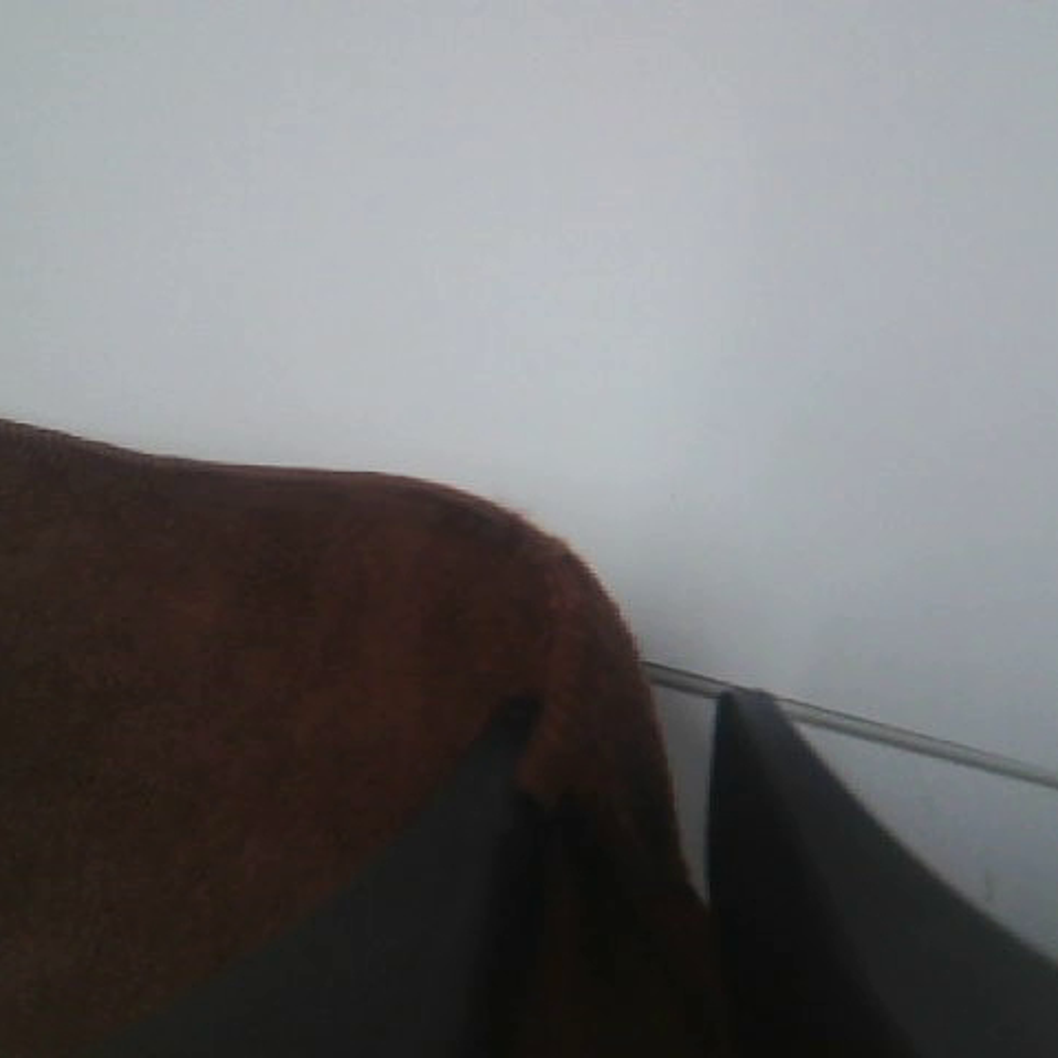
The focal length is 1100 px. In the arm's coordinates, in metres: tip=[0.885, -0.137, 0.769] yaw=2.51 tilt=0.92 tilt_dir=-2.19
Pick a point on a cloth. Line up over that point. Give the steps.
Cloth: at (214, 728)
Going straight down, the gripper lands at: (632, 899)
Gap right in the picture ≈ -0.074 m
Gap up in the picture ≈ 0.031 m
Picture right, in the arm's axes = (cos(yaw), sin(yaw)) = (cos(2.51), sin(2.51)) = (-0.807, 0.590)
Picture up, in the arm's axes = (-sin(yaw), cos(yaw)) = (-0.590, -0.807)
Move = gap right × picture right + gap up × picture up = -0.074 × (-0.807, 0.590) + 0.031 × (-0.590, -0.807) = (0.041, -0.069) m
Goal = tip + move = (0.885, -0.137) + (0.041, -0.069) = (0.926, -0.206) m
Distance to move = √(0.041² + (-0.069)²) = 0.080 m
Lined up before the move (within 0.02 m)? 0.080 ≥ 0.02, so no
